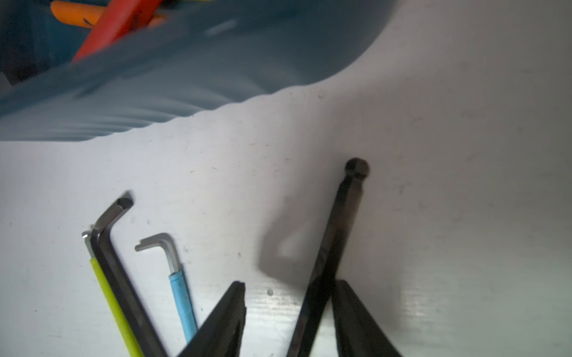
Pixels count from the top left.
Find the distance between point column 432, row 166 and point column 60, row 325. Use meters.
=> Roughly 0.243 meters
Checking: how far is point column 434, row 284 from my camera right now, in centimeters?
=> Roughly 7.7 centimeters
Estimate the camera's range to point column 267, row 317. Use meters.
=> Roughly 0.097 meters
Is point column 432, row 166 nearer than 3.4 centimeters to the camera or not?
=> No
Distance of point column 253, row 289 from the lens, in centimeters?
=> Roughly 9.8 centimeters
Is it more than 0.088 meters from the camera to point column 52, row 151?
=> Yes
